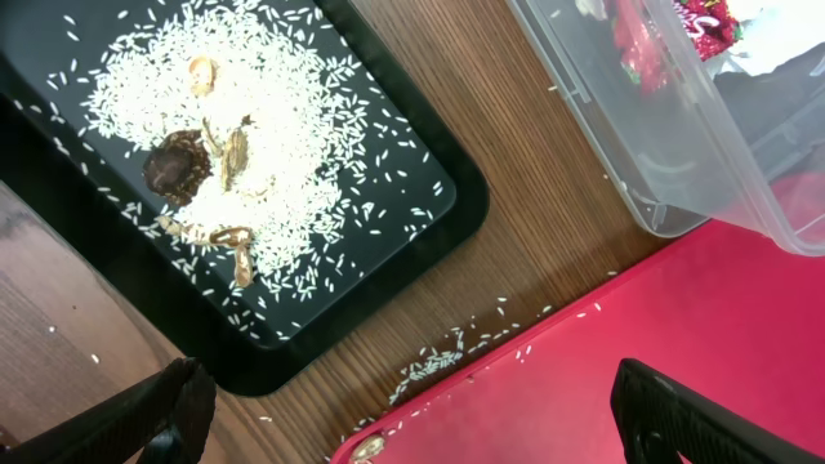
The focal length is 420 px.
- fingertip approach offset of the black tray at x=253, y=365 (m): 0.124
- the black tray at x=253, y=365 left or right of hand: left
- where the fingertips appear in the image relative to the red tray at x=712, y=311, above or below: below
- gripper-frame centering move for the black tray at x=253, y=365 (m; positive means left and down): [0.098, 0.115]
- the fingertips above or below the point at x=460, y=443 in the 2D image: above
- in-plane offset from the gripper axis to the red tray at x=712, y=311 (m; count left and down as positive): [-0.214, 0.108]
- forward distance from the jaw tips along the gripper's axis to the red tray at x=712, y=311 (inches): 6.7
